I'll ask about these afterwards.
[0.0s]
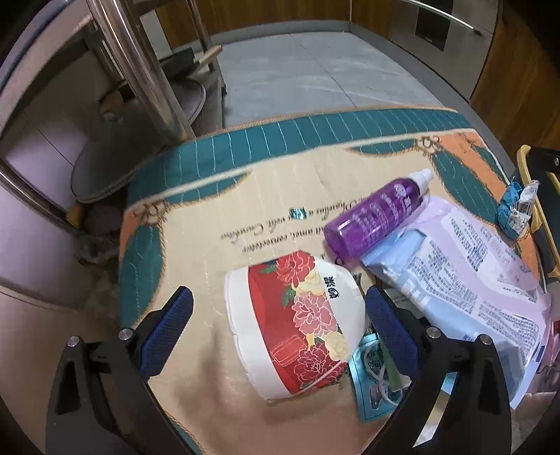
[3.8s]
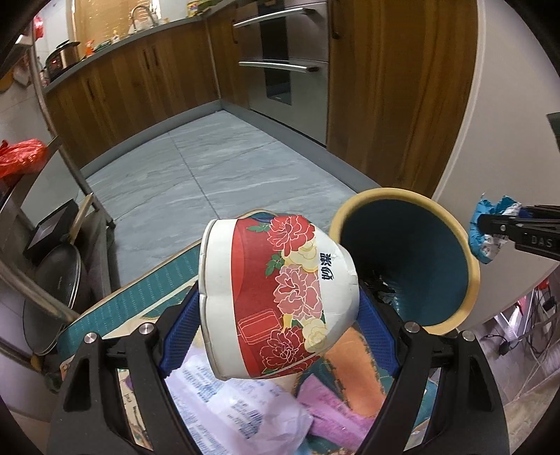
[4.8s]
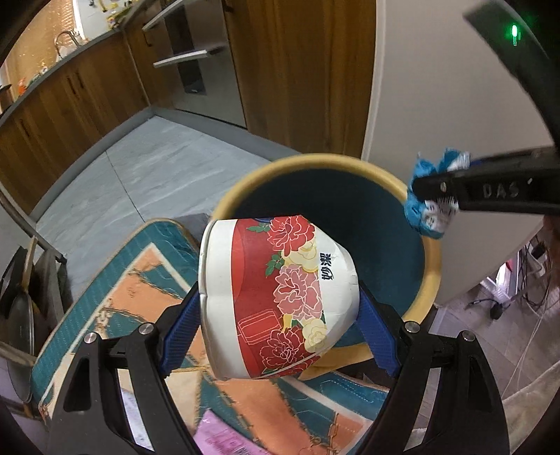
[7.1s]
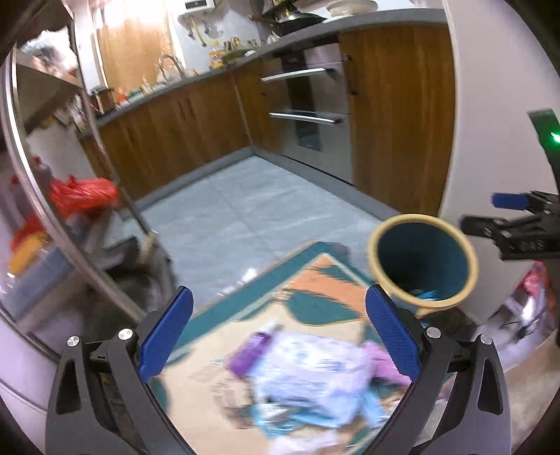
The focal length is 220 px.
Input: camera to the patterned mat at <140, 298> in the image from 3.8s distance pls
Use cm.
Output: 27.0 centimeters
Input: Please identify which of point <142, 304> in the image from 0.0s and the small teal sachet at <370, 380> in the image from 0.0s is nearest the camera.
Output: the small teal sachet at <370, 380> in the image from 0.0s
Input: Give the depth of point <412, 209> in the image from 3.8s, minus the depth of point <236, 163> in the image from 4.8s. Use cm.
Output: -37.6 centimeters
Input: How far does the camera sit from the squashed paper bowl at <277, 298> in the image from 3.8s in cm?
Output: 9.5 centimeters
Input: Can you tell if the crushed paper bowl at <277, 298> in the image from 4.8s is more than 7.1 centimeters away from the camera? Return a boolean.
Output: true
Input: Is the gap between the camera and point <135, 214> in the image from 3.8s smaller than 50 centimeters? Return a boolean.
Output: false
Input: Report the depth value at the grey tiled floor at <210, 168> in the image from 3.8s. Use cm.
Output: 87.6 centimeters
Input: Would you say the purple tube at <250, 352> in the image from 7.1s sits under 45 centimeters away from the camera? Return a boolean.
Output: true
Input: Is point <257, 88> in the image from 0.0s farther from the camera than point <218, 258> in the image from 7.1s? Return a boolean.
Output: false
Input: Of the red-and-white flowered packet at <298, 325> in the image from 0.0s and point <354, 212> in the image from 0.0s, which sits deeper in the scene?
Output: point <354, 212> in the image from 0.0s
